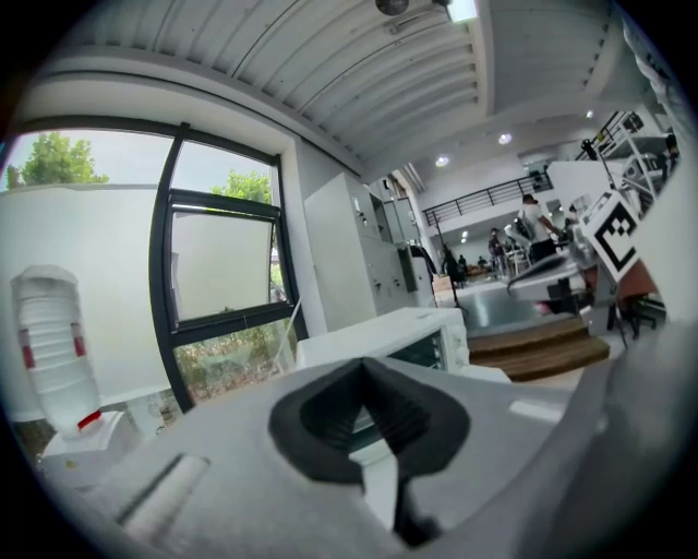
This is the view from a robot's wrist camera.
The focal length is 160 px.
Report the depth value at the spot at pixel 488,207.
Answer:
5.09 metres
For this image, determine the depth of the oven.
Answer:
0.34 metres
